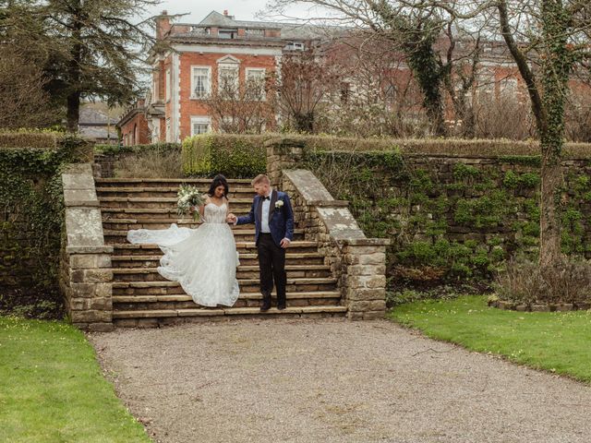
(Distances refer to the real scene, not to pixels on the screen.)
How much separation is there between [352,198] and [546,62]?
4359 mm

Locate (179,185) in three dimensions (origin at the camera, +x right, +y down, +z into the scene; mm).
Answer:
(-2238, -704, 16688)

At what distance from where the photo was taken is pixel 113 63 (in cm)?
3572

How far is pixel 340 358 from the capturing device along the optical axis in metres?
9.70

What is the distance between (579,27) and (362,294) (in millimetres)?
5961

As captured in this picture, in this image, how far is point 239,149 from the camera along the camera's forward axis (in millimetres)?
18047

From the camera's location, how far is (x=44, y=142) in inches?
622

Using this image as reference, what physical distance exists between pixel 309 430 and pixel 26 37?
85.3ft

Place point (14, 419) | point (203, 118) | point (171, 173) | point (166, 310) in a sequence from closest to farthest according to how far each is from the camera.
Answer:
point (14, 419) < point (166, 310) < point (171, 173) < point (203, 118)

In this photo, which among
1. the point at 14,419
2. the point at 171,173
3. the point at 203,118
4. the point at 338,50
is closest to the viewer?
the point at 14,419

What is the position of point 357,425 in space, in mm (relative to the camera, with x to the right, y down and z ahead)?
(499, 1637, 6918)

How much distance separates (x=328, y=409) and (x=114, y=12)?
102 ft

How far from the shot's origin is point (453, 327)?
38.6 feet

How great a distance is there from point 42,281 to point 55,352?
5559mm

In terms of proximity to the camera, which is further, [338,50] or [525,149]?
[338,50]

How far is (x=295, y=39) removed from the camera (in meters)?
51.4

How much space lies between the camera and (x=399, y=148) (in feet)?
56.9

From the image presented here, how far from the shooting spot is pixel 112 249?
1177 centimetres

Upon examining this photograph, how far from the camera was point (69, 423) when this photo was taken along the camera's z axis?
6742 mm

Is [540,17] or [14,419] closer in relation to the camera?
[14,419]

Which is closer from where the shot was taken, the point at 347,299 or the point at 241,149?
the point at 347,299

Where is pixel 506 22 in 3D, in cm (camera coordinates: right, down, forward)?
(328, -309, 1343)

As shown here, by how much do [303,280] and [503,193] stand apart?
601cm
